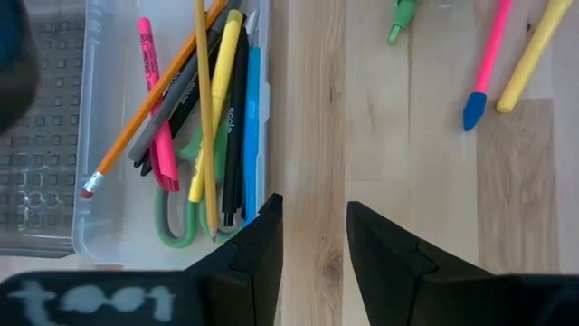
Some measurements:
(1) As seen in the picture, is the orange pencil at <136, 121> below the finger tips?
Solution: No.
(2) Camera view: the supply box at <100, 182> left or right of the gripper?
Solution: Left.
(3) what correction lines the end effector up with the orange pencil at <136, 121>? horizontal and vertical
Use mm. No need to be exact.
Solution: Left 120 millimetres, then up 15 millimetres.
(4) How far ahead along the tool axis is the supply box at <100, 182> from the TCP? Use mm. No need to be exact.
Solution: 89 millimetres.
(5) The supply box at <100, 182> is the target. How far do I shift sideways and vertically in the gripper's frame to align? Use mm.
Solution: Left 143 millimetres, then down 24 millimetres.
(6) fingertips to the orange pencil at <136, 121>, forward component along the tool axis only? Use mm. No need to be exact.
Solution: 107 millimetres.
